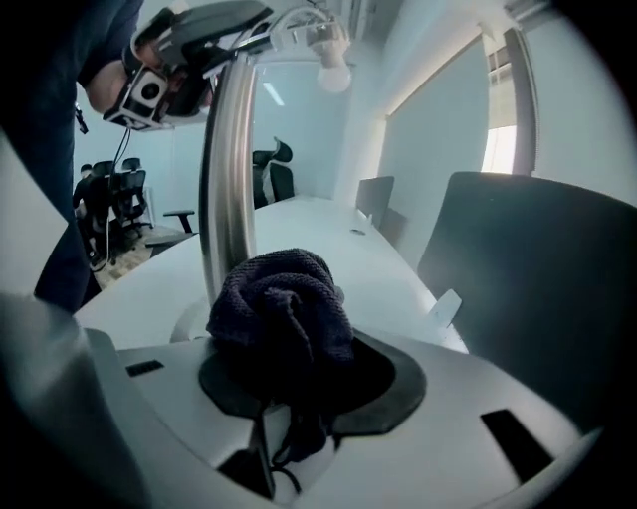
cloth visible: True.
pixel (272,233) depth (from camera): 45 cm.
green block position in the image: Green block not visible.
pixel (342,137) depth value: 136 cm.
